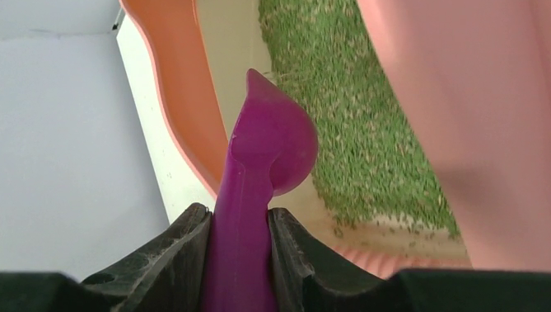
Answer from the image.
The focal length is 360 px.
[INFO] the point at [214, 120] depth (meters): 0.349
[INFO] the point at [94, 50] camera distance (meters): 0.889
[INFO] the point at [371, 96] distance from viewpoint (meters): 0.299
